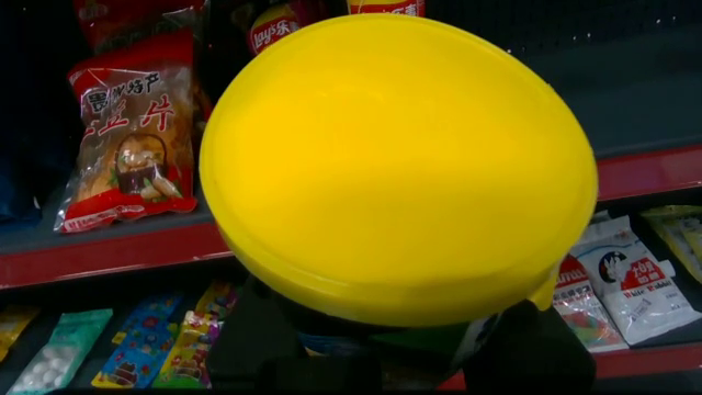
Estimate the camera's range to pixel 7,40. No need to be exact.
0.50 metres
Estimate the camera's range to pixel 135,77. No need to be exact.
0.47 metres
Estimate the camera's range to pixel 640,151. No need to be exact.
0.34 metres
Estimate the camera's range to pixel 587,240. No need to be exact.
0.70 metres
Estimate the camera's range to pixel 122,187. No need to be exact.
0.42 metres
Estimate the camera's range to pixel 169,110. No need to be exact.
0.45 metres
